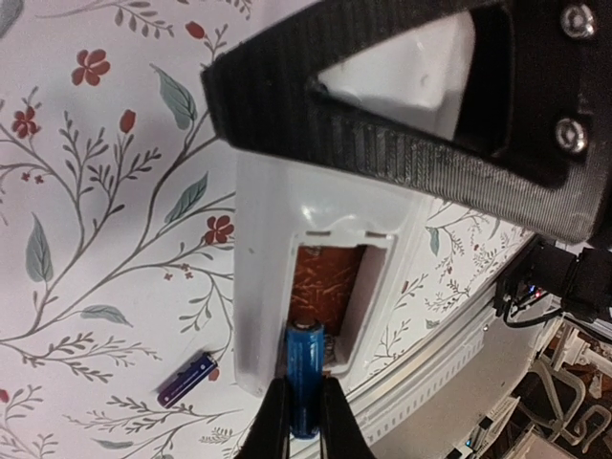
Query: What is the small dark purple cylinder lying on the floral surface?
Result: Battery
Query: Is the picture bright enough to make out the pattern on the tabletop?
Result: Yes, the pattern is clear
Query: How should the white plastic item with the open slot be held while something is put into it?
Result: Hold it steady, without squeezing hard
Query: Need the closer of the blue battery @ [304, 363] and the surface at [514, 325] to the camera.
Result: blue battery @ [304, 363]
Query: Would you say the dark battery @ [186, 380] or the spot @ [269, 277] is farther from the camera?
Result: dark battery
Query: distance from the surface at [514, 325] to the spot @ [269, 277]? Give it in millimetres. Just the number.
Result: 447
